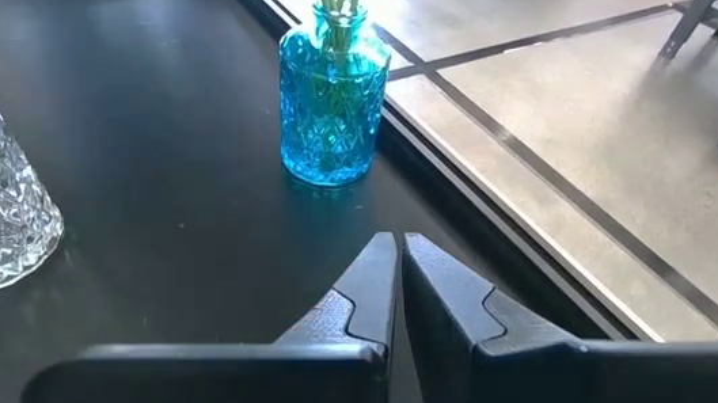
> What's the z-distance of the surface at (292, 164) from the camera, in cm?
About 28.3 centimetres from the camera.
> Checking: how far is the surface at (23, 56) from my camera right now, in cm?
Maybe 34.4 centimetres.
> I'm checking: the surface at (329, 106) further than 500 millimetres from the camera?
no
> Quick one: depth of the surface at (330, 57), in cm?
Close to 23.4 centimetres.
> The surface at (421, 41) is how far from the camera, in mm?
2086 millimetres.
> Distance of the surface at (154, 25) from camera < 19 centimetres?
no
